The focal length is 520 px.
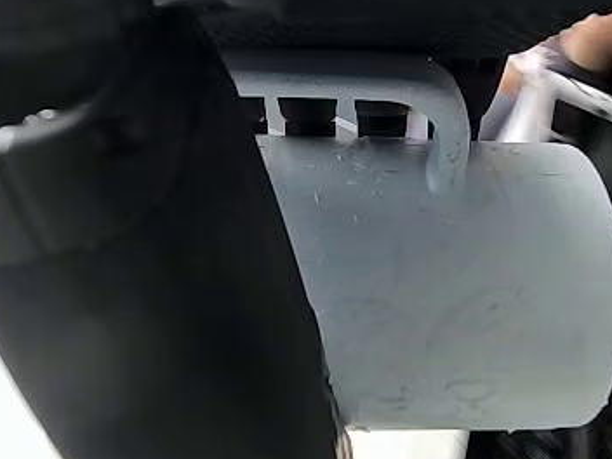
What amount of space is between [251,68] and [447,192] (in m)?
0.043

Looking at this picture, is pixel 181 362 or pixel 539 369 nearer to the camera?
pixel 181 362

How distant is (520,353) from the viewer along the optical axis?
0.323 ft

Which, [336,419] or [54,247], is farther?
[336,419]

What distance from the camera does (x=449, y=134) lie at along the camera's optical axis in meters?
0.094

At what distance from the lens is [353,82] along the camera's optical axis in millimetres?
87

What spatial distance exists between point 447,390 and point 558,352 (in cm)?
2.3

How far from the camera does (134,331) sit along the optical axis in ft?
0.202

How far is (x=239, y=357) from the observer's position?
0.066 metres

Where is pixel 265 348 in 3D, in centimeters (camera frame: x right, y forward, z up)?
(-0.5, 6.7, -1.5)

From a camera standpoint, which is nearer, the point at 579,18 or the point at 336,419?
the point at 579,18

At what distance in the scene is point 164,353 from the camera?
0.063 metres

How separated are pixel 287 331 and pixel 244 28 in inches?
1.81

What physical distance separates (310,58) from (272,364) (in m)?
0.049

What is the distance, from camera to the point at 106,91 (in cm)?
5.3

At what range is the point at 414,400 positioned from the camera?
0.099 meters

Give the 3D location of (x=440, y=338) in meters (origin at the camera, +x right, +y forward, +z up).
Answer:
(0.025, 0.098, -0.020)

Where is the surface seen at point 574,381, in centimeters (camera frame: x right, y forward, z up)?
(5.2, 9.9, -2.9)

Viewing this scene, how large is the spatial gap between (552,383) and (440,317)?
0.084 ft

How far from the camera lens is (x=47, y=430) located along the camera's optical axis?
0.226 feet

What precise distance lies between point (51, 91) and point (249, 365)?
0.038 metres
